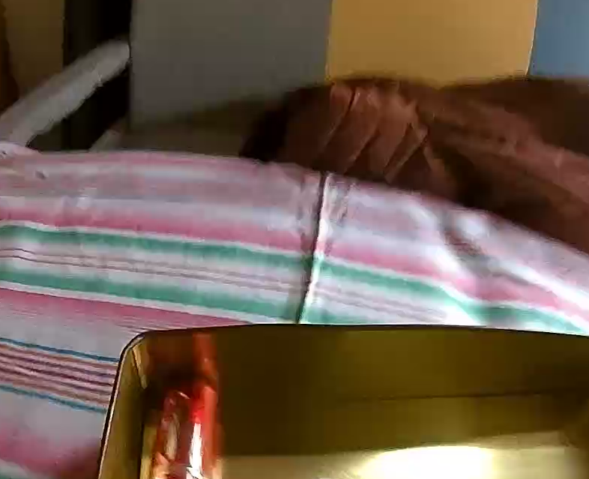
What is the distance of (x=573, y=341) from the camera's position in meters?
0.202

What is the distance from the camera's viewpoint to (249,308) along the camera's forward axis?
261 millimetres

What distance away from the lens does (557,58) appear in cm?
75.5

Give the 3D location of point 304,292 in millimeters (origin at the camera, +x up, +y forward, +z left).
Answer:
(-32, 274, -6)

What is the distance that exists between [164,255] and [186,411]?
140mm

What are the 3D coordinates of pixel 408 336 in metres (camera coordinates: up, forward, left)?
(-0.040, 0.191, -0.049)

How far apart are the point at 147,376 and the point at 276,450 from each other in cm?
6.7

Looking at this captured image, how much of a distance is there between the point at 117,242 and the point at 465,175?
287 millimetres

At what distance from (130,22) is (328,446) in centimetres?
92.1

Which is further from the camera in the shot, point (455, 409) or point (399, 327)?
point (455, 409)

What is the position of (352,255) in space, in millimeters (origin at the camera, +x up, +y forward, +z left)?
(-10, 307, -38)

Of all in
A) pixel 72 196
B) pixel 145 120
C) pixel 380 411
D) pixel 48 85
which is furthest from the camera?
pixel 145 120

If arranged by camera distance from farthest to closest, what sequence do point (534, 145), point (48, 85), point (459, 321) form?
point (48, 85) → point (534, 145) → point (459, 321)

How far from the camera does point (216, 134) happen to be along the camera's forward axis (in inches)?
34.76

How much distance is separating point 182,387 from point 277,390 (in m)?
0.044

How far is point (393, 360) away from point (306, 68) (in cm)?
73.5

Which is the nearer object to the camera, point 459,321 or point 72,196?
point 459,321

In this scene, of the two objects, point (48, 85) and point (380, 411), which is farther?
point (48, 85)

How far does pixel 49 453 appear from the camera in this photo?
176 mm

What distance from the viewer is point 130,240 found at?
0.302 metres

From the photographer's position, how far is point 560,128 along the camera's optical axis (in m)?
0.505

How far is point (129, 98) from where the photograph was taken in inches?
34.67

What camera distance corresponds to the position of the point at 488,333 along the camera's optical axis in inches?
7.67
